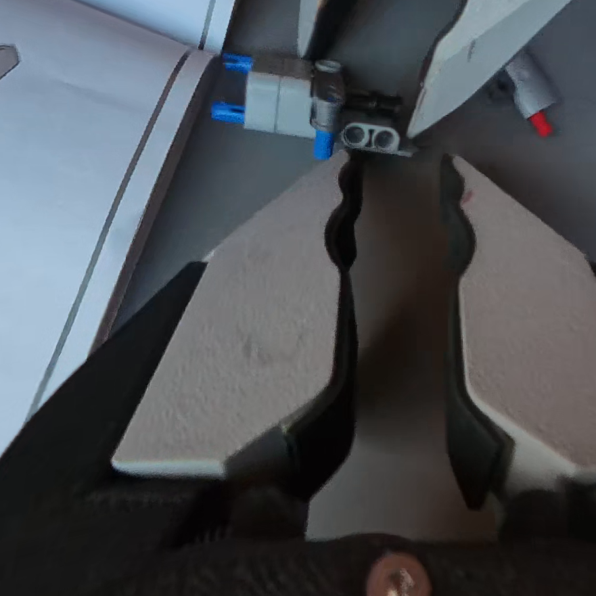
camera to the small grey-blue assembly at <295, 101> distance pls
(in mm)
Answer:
132
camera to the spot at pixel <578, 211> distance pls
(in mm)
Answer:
158
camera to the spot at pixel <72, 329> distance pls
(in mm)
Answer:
129
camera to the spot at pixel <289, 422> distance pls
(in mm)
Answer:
73
